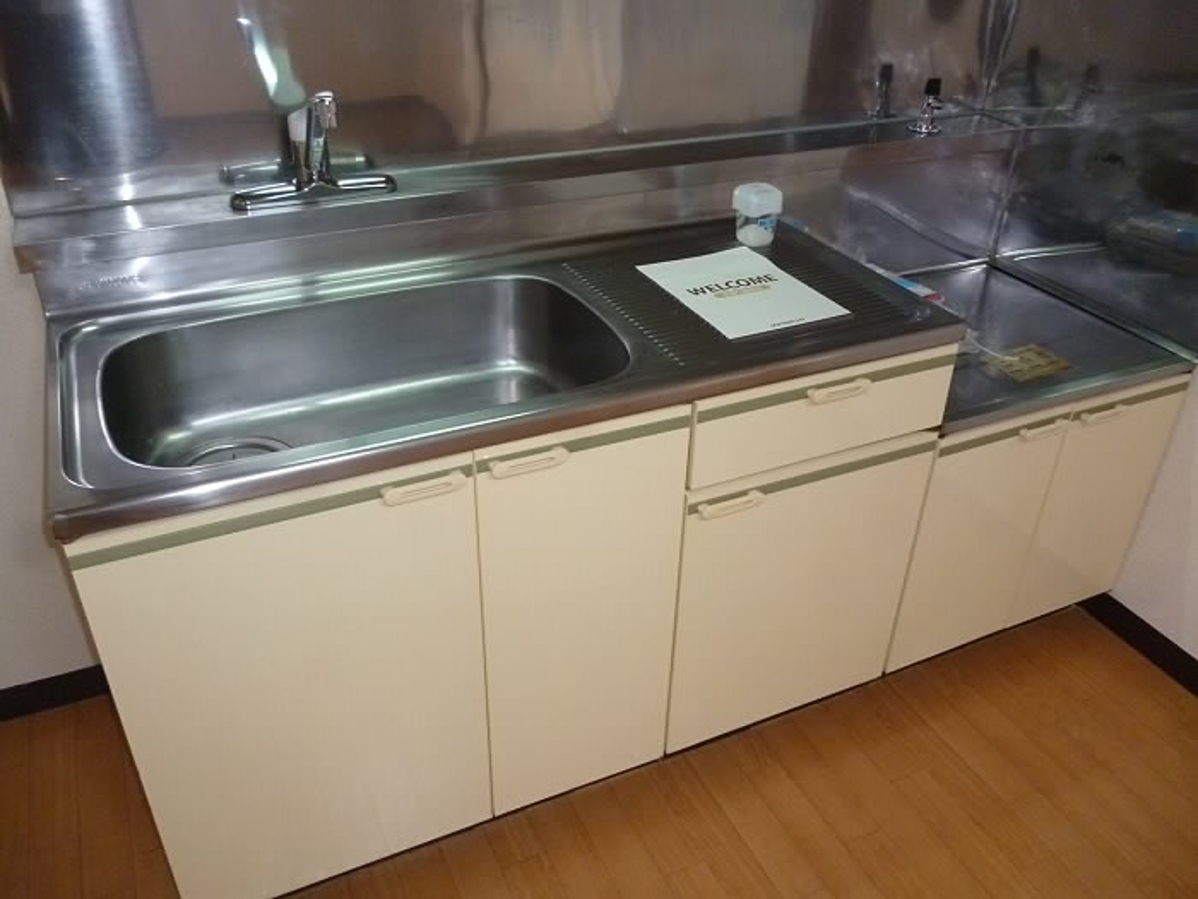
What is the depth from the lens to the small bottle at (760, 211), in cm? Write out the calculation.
Edge pixels: (757, 181), (757, 248)
True size parallel to the image plane ≈ 11.6 cm
Size in pixels = 248 - 181 = 67 px
Focal length ≈ 970 px
Distance = focal length * true size / size in pixels = 970 * 11.6 / 67 = 167.9 cm
